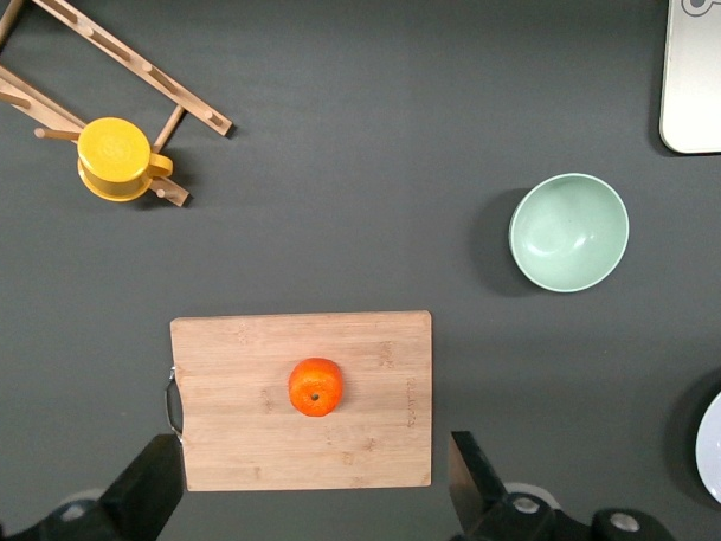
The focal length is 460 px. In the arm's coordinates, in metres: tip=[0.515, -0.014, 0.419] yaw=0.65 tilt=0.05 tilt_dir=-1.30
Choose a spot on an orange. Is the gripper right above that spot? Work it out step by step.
Orange: at (315, 386)
Going straight down, the gripper lands at: (344, 293)
Error right in the picture ≈ -0.034 m
Error up in the picture ≈ -0.099 m
Picture right, in the arm's axes = (cos(yaw), sin(yaw)) = (cos(0.65), sin(0.65)) = (0.796, 0.605)
Picture up, in the arm's axes = (-sin(yaw), cos(yaw)) = (-0.605, 0.796)
Move = error right × picture right + error up × picture up = -0.034 × (0.796, 0.605) + (-0.099) × (-0.605, 0.796) = (0.033, -0.099) m
Goal = tip + move = (0.515, -0.014) + (0.033, -0.099) = (0.548, -0.113) m
Distance to move = √(0.033² + (-0.099)²) = 0.104 m
Lined up (within 0.02 m)? 0.104 ≥ 0.02, so no
